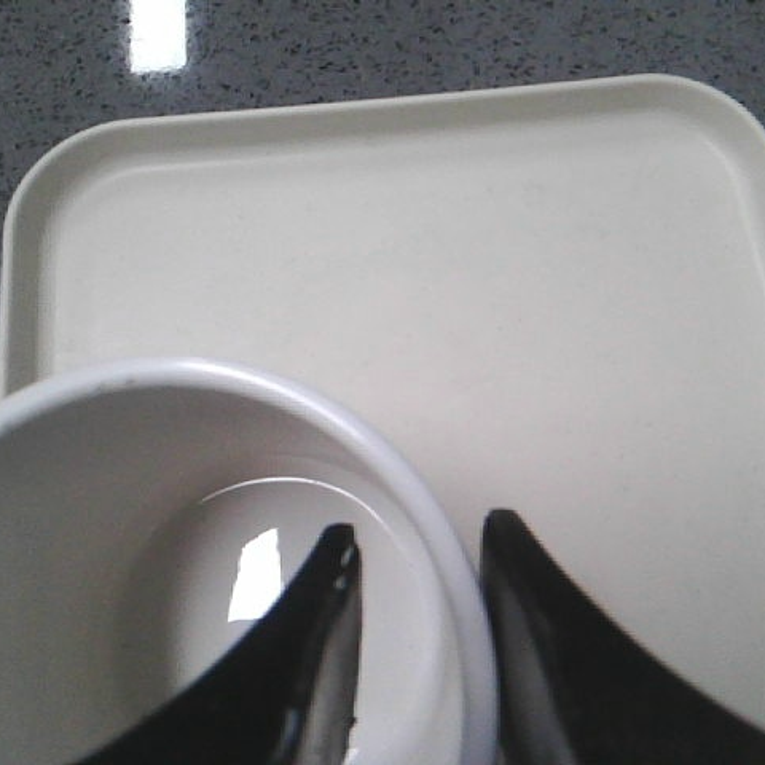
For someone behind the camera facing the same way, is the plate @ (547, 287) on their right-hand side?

yes

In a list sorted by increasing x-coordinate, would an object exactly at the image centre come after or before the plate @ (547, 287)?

before

